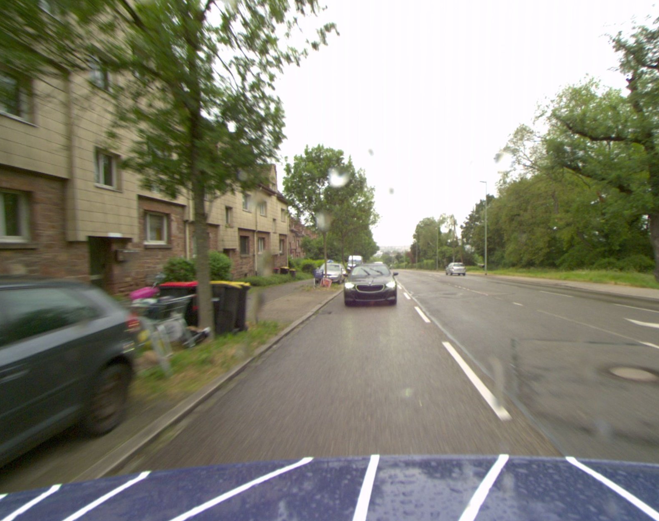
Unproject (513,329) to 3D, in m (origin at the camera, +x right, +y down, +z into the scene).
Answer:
(4.07, 1.51, 7.88)

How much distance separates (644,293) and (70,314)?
19.6 m

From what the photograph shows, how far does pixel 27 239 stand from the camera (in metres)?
9.85

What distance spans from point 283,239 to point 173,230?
1892cm

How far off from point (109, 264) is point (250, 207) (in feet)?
43.7

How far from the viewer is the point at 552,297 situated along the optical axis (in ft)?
44.7

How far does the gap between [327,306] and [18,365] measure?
1170 cm

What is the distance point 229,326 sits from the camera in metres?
7.44

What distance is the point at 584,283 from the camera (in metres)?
20.6

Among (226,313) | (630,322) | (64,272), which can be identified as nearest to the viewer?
(226,313)

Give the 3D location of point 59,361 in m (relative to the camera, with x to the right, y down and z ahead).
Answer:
(-2.02, 0.77, 3.18)

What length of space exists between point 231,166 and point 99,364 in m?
3.54

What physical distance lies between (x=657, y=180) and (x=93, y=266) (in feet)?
91.3

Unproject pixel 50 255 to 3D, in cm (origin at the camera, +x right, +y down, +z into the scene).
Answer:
(-671, -11, 1030)

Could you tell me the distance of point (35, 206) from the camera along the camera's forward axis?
9.90 m

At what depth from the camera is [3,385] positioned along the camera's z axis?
267 cm

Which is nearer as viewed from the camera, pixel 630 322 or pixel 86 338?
pixel 86 338

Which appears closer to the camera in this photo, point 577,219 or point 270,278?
point 270,278

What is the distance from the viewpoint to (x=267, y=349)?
7.41m

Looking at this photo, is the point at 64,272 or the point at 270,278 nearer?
the point at 64,272

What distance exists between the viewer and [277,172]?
769 cm

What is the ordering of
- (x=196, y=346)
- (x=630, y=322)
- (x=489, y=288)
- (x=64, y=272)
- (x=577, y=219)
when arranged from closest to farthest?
(x=196, y=346) < (x=630, y=322) < (x=64, y=272) < (x=489, y=288) < (x=577, y=219)

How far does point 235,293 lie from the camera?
7576mm
